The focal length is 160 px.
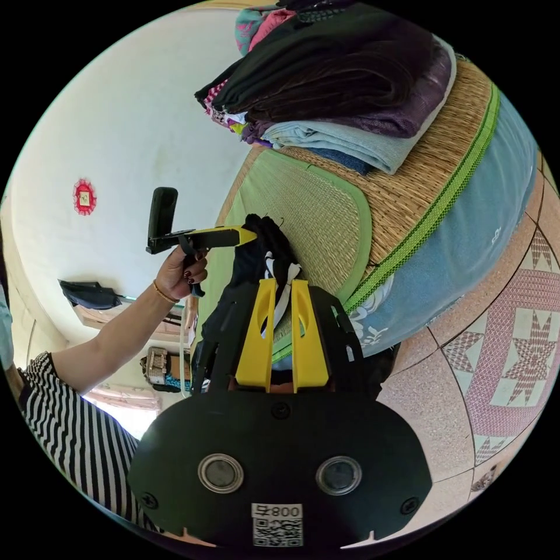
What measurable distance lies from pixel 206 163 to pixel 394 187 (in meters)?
1.351

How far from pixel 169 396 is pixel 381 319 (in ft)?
14.906

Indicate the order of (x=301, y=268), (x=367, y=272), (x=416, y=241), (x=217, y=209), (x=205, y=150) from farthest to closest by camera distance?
(x=217, y=209)
(x=205, y=150)
(x=301, y=268)
(x=367, y=272)
(x=416, y=241)

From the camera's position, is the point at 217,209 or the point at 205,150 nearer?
the point at 205,150

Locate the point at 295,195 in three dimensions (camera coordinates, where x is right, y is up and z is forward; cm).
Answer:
(3.2, 21.8, 36.9)

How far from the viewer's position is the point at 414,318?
21.1 centimetres

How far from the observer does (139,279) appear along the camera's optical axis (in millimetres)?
1499

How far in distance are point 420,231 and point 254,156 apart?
1120mm

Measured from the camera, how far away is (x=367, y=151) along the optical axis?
0.160 metres

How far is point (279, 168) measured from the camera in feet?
1.614

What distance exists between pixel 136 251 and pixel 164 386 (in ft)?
10.256

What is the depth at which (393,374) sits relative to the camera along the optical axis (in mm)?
679

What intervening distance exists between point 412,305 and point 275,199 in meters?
0.449

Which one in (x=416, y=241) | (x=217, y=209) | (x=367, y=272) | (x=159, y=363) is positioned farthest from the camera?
(x=159, y=363)

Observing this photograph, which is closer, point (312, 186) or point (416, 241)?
point (416, 241)

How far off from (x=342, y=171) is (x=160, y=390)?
179.18 inches

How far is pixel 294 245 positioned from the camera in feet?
1.091

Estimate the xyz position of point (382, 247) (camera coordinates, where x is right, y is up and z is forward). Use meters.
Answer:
(0.121, 0.045, 0.173)

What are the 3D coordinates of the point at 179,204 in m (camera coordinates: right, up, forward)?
(-0.869, 0.678, 1.132)

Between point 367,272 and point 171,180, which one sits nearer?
point 367,272

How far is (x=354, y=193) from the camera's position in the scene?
0.216 m

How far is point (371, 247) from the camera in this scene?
0.186 m

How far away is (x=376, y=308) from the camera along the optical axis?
0.651ft
